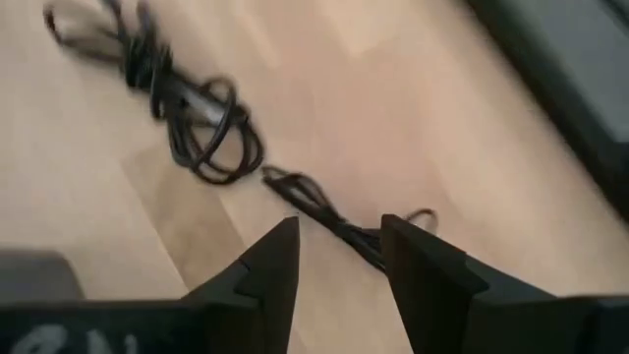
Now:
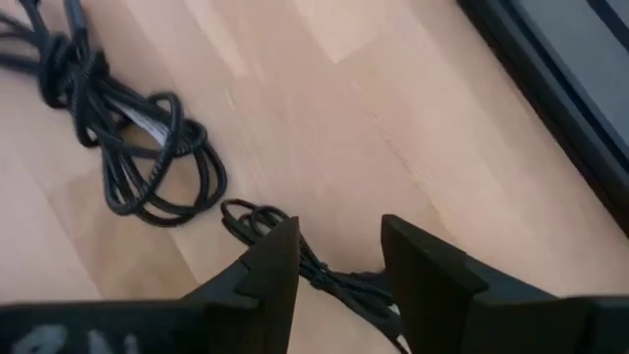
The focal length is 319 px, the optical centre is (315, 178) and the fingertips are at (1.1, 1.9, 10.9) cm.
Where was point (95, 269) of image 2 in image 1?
[157, 220]
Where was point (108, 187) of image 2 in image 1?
[174, 150]
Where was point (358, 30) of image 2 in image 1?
[374, 30]
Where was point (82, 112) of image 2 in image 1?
[156, 91]
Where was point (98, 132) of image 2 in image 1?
[167, 108]
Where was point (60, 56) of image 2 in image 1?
[138, 51]
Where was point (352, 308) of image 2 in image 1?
[365, 257]
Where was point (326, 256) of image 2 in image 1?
[345, 214]
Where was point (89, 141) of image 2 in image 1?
[159, 115]
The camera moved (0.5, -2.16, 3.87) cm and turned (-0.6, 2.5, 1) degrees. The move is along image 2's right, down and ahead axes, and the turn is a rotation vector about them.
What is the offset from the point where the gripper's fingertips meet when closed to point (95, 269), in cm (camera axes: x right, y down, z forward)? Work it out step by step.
Match in image 1: (157, 220)
Lens distortion: small
Corrected for the turn = (157, 220) rotated by (0.6, -2.5, -1) degrees = (140, 220)
Shift in y = 220 − 269 = -49 px
Pixels from centre = 220 − 178 = 42 px
Depth = (focal length × move down − pixels from centre × move ahead) ÷ shift = (319 × (-2.16) − 42 × 3.87) ÷ (-49) = (-689.04 − 162.54) ÷ (-49) = -851.58 ÷ (-49) = 17.4 cm
Right of the camera ≈ -12.1 cm
Down from the camera ≈ 5.1 cm
Offset = (right, down, depth) − fingertips = (-12.1, 5.1, 17.4) − (1.1, 1.9, 10.9) = (-13.2, 3.2, 6.5) cm
If I closed now, would that point be between the fingertips? no
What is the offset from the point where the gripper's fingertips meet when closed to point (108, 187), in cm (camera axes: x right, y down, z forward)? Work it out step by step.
Match in image 1: (174, 150)
Lens distortion: small
Corrected for the turn = (174, 150) rotated by (0.6, -2.5, -1) degrees = (156, 149)
Shift in x = 156 − 108 = 48 px
Pixels from centre = 156 − 315 = -159 px
Depth = (focal length × move right − pixels from centre × move ahead) ÷ shift = (319 × 0.5 − (-159) × 3.87) ÷ 48 = (159.5 − (-615.33)) ÷ 48 = 774.83 ÷ 48 = 16.1 cm
Right of the camera = (x − centre x) × depth ÷ focal length = (108 − 315) × 16.1 ÷ 319 = -10.4 cm
Down from the camera = (y − centre y) × depth ÷ focal length = (187 − 178) × 16.1 ÷ 319 = 0.5 cm
Offset = (right, down, depth) − fingertips = (-10.4, 0.5, 16.1) − (1.1, 1.9, 10.9) = (-11.5, -1.4, 5.2) cm
If I closed now, would that point be between the fingertips? no
